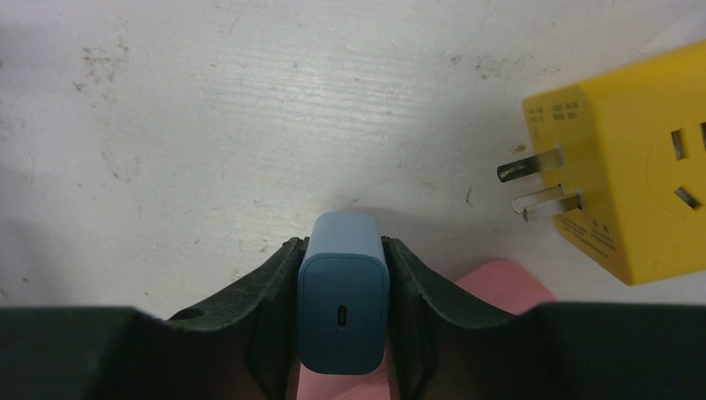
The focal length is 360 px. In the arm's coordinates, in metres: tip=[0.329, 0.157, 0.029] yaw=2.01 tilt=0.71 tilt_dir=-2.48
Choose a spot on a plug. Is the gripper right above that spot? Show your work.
Plug: pixel (616, 127)
Going straight down, the gripper lands at: (342, 243)
Offset right in the image ≈ 0.078 m
Offset up in the image ≈ 0.047 m
Image right, in the arm's axes = (cos(yaw), sin(yaw)) = (cos(2.01), sin(2.01)) = (-0.425, 0.905)
Image up, in the arm's axes = (-sin(yaw), cos(yaw)) = (-0.905, -0.425)
Move = offset right · image right + offset up · image up = 0.078 · (-0.425, 0.905) + 0.047 · (-0.905, -0.425) = (-0.076, 0.051) m
Target = tip + move = (0.329, 0.157) + (-0.076, 0.051) = (0.253, 0.208) m
Length of the move = √((-0.076)² + 0.051²) = 0.092 m
Lined up (within 0.02 m)? 0.092 ≥ 0.02, so no
